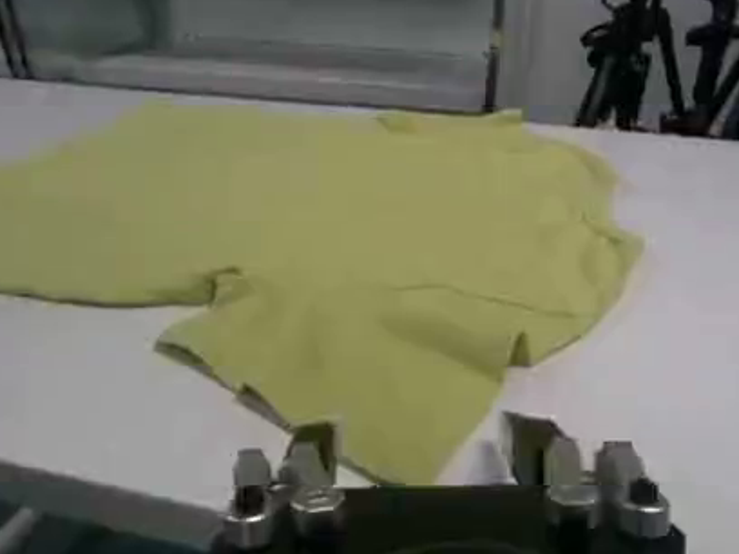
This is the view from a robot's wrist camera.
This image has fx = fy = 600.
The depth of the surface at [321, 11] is 1514 mm.
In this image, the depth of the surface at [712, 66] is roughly 1086 mm.
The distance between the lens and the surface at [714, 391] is 265 mm.
